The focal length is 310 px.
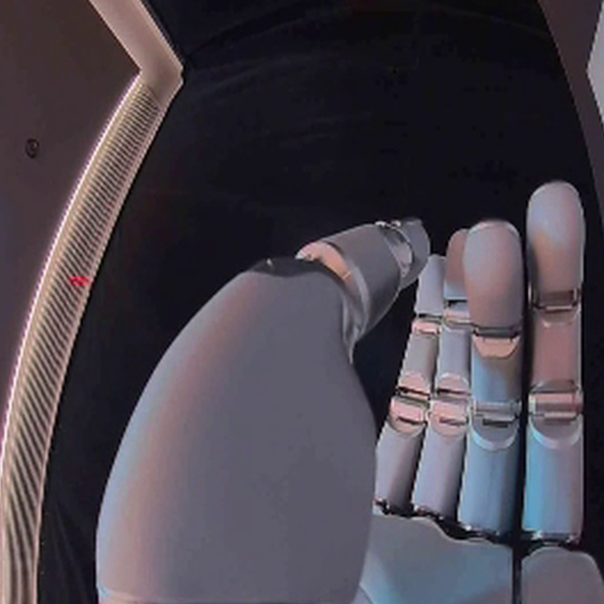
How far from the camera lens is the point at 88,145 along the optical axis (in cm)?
160.4

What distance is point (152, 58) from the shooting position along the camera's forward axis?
182.3 centimetres

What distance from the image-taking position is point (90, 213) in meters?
1.623

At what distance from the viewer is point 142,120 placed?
183.6 centimetres

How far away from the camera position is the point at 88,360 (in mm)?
1399

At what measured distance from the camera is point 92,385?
51.50 inches
